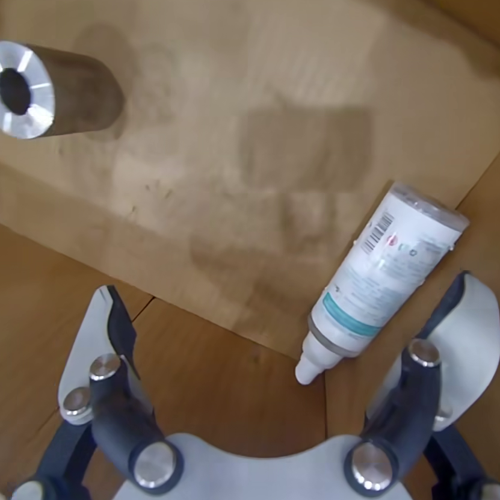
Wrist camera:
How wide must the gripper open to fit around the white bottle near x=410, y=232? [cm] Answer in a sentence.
The width of the white bottle near x=410, y=232 is 4.0cm.

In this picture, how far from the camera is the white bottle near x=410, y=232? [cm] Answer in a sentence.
The white bottle near x=410, y=232 sits 13.5cm from the camera.

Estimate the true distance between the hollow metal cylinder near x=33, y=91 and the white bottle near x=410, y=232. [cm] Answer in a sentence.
The segment joining the hollow metal cylinder near x=33, y=91 and the white bottle near x=410, y=232 has a length of 17.5cm.

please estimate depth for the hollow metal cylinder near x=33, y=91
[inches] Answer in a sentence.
Seen from the camera, the hollow metal cylinder near x=33, y=91 lies at a depth of 4.4in.

